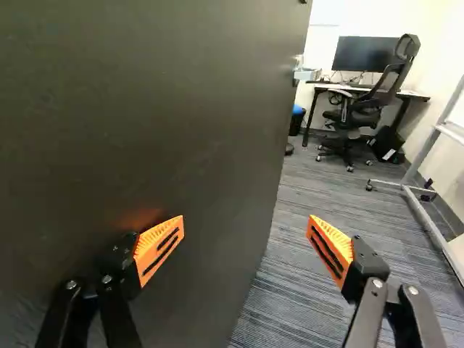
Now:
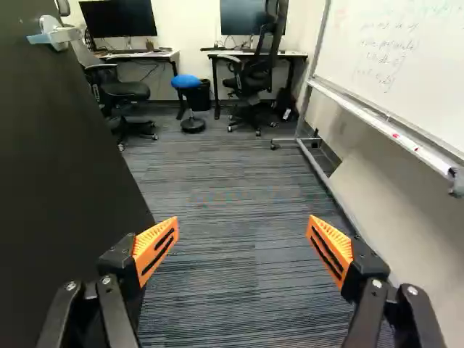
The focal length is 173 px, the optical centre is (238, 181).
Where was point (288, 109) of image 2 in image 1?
[392, 150]
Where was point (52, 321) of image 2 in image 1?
on the gripper
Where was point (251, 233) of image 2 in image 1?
hidden
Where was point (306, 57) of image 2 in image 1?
[427, 99]
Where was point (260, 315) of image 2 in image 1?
out of view
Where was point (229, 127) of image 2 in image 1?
[318, 157]
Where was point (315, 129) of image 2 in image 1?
[428, 179]
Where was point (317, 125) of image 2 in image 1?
[432, 176]
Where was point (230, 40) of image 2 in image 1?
[337, 75]
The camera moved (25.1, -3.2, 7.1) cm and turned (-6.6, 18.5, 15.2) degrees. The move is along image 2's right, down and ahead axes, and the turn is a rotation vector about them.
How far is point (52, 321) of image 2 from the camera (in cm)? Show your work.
Same point in image 1: it moves with the camera, so can't triangulate
Estimated depth ≈ 8.1 cm
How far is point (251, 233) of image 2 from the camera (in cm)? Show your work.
Same point in image 1: hidden, so can't triangulate
Estimated depth ≈ 114.4 cm
